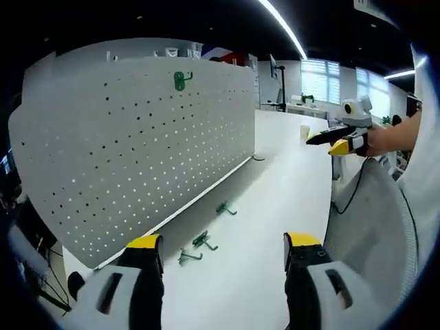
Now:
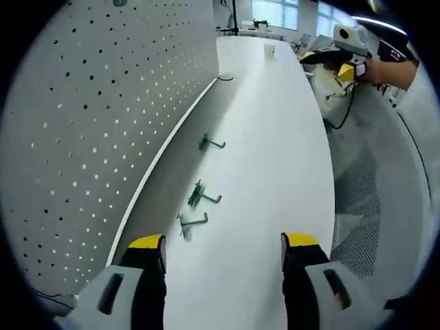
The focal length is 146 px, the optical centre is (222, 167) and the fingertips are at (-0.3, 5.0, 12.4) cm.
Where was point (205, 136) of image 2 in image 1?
[224, 203]
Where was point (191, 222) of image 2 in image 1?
[189, 255]
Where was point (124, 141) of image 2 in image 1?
[156, 192]
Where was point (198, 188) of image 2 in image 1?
[204, 236]
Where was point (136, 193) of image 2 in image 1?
[152, 230]
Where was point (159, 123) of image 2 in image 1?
[186, 188]
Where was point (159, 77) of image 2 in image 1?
[200, 151]
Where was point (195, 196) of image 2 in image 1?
[199, 240]
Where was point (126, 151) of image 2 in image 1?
[155, 200]
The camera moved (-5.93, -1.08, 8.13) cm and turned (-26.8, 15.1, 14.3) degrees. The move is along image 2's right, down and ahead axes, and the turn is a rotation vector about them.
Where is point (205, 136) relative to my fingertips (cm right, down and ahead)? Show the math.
Match in image 1: (224, 203)
Lens distortion: small
Without the rotation = (224, 203) rotated by (26.8, -15.1, -14.3) degrees = (185, 137)
Disparity in x = 185 - 205 = -20 px
Pixels from centre = 185 - 222 = -37 px
Depth = (focal length * move right - pixels from centre * move ahead) / disparity = (146 * (-5.93) - (-37) * 8.13) / (-20) = (-865.78 - (-300.81)) / (-20) = -564.97 / (-20) = 28.2 cm
Right of the camera ≈ -3.2 cm
Down from the camera ≈ -6.2 cm
From the fingertips = (right, down, depth) - fingertips = (-3.2, -6.2, 28.2) - (-0.3, 5.0, 12.4) = (-2.9, -11.2, 15.8) cm
Between the fingers? no
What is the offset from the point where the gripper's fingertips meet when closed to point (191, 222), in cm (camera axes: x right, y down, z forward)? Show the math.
Match in image 1: (189, 255)
Lens distortion: too large to triangulate
Depth by eye ≈ 20.0 cm
Right of the camera ≈ -4.5 cm
Down from the camera ≈ 8.1 cm
From the fingertips = (right, down, depth) - fingertips = (-4.5, 8.1, 20.0) - (-0.3, 5.0, 12.4) = (-4.2, 3.1, 7.6) cm
Between the fingers? no
